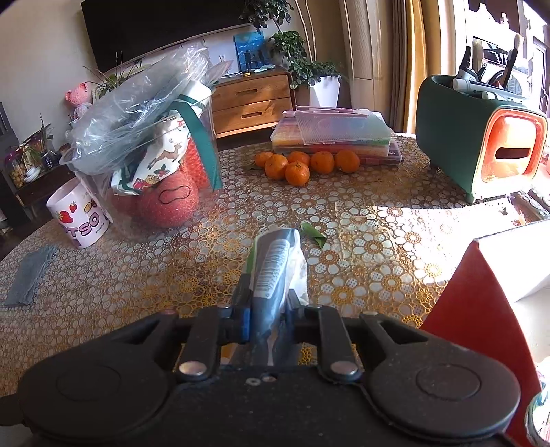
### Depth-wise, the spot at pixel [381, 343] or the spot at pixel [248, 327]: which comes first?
the spot at pixel [381, 343]

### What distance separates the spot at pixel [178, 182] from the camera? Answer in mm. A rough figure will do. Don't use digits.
two hundred ninety-eight millimetres

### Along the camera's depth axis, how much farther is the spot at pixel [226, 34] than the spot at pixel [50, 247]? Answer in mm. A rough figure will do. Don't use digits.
nine hundred sixty-two millimetres

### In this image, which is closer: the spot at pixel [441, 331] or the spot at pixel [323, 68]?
the spot at pixel [441, 331]

